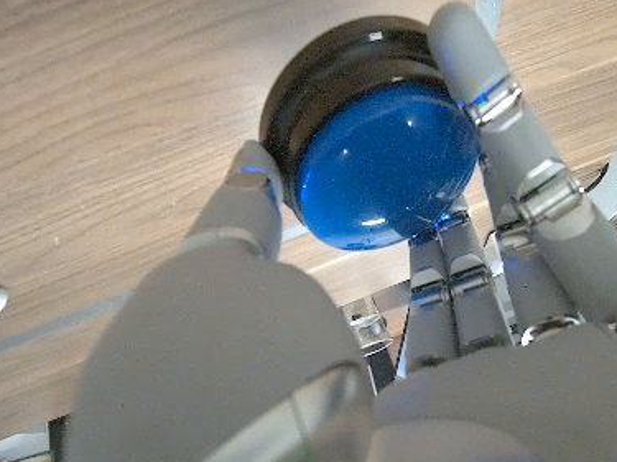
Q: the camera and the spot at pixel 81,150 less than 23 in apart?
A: yes
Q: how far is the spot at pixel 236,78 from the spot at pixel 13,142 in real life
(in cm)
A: approximately 11.9 cm
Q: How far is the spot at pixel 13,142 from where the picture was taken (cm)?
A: approximately 23.5 cm
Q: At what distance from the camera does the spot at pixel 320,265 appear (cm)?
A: approximately 45.7 cm
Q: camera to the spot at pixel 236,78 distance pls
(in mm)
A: approximately 224 mm
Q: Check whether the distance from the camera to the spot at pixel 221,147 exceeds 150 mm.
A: yes
